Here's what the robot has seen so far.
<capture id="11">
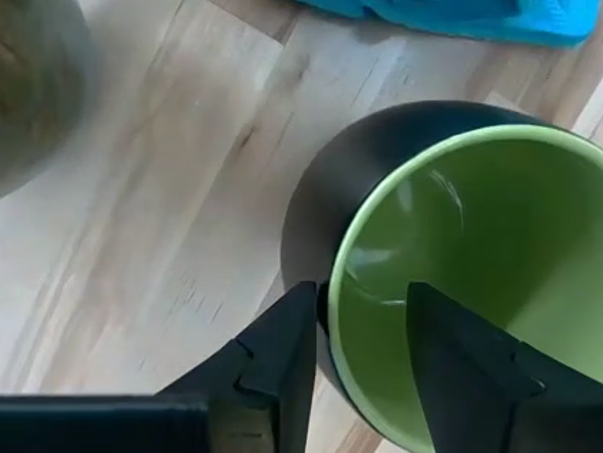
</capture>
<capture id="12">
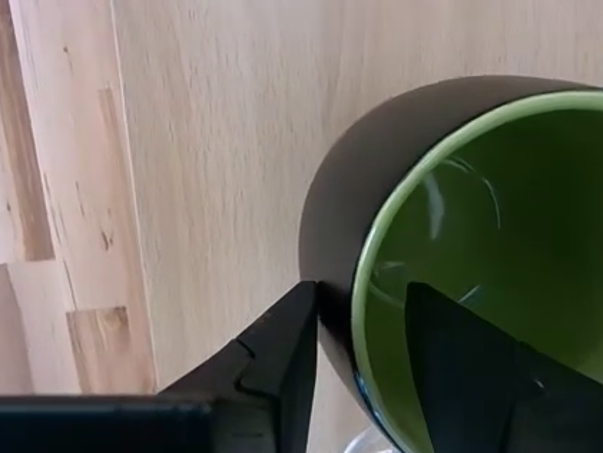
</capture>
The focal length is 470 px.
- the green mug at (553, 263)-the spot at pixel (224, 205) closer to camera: green mug at (553, 263)
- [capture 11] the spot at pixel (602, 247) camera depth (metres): 0.120
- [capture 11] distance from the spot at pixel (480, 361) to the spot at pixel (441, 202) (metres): 0.134
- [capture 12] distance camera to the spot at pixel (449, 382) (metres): 0.077
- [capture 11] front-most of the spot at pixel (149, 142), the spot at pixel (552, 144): spot at pixel (552, 144)
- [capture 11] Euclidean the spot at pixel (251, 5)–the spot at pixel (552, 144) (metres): 0.138
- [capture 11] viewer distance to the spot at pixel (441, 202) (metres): 0.193
